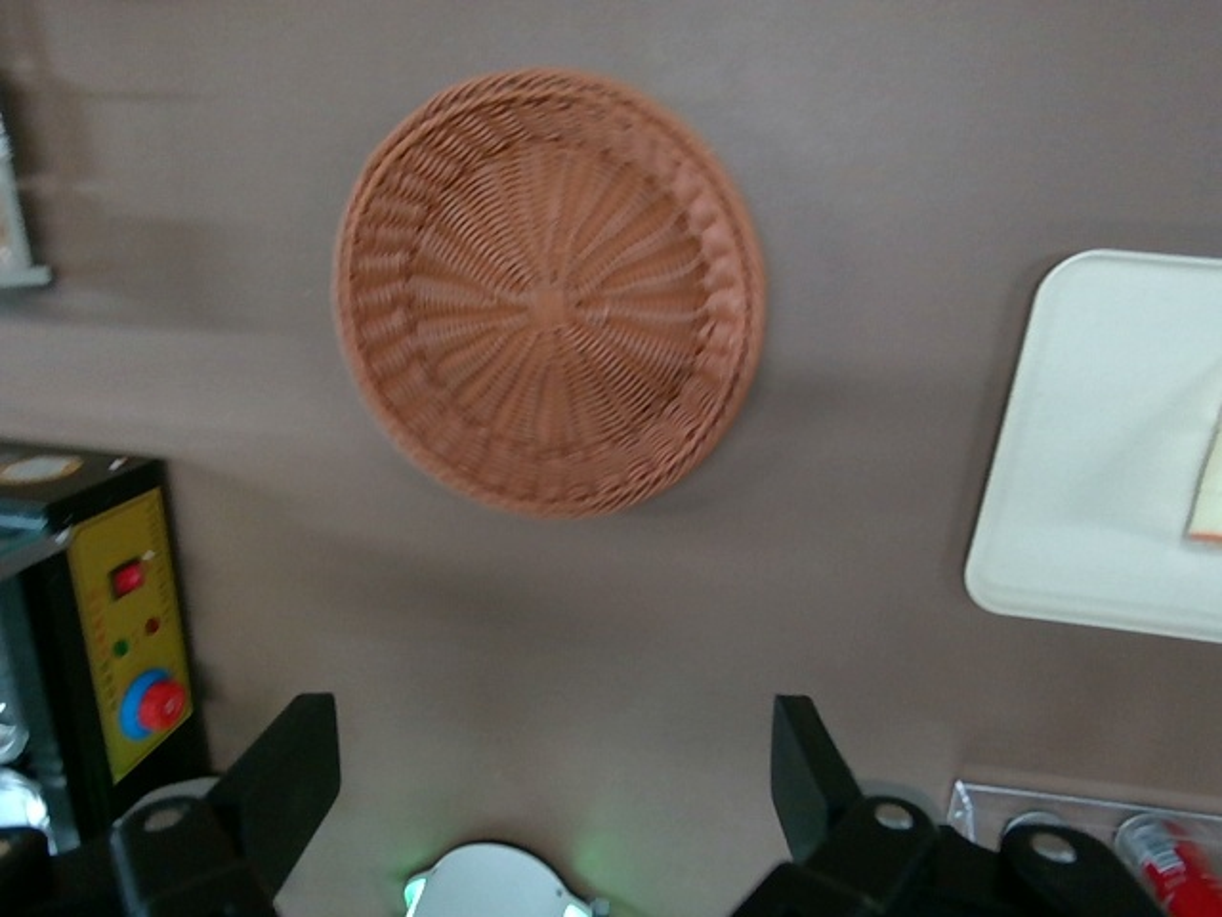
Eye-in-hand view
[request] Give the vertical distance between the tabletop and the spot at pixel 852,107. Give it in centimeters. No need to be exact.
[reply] Relative to the tabletop, the height of the spot at pixel 852,107 is 0 centimetres.
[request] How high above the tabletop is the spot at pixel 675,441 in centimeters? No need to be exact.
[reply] Measured up from the tabletop, the spot at pixel 675,441 is at 4 centimetres.
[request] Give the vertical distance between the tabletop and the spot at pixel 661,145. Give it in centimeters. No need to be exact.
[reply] Measured up from the tabletop, the spot at pixel 661,145 is at 4 centimetres.
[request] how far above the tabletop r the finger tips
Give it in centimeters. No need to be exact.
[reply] The tool tip's height over the tabletop is 41 centimetres.
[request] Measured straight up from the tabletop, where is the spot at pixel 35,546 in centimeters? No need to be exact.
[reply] Measured up from the tabletop, the spot at pixel 35,546 is at 13 centimetres.
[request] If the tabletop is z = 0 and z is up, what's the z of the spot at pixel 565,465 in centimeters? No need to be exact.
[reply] Measured up from the tabletop, the spot at pixel 565,465 is at 2 centimetres.
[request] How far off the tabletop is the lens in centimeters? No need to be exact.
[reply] The camera is 54 centimetres above the tabletop.
